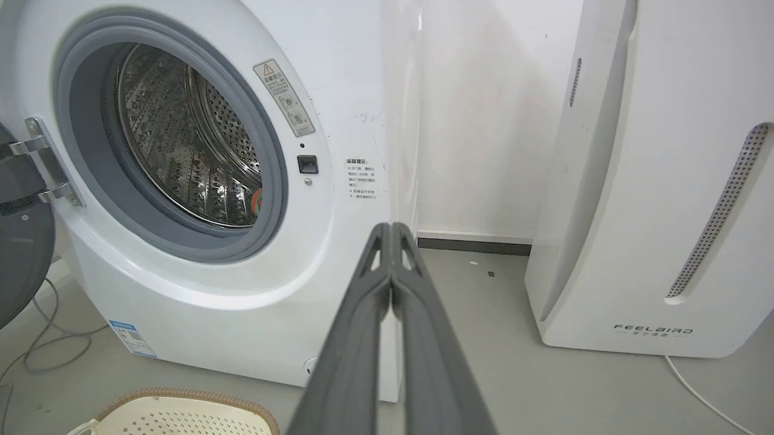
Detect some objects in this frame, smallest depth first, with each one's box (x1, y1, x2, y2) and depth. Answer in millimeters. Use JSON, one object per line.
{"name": "white air purifier", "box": [525, 0, 774, 358], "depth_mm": 454}
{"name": "beige laundry basket", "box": [68, 388, 279, 435], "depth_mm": 463}
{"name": "white washing machine", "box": [0, 0, 421, 385], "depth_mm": 713}

